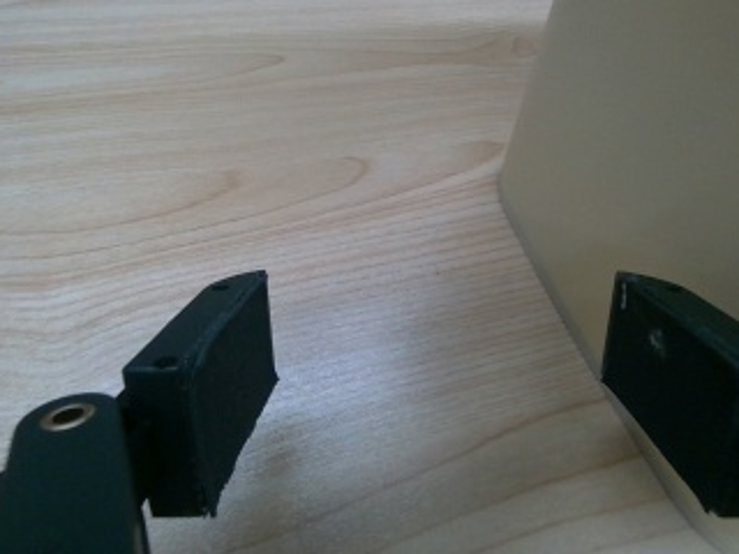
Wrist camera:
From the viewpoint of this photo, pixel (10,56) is 185 millimetres away.
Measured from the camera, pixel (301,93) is 187 millimetres away.
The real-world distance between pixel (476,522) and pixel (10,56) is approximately 217 millimetres.
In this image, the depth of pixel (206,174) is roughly 161 millimetres.
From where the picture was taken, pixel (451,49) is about 212 millimetres away.
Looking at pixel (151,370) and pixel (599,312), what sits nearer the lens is pixel (151,370).
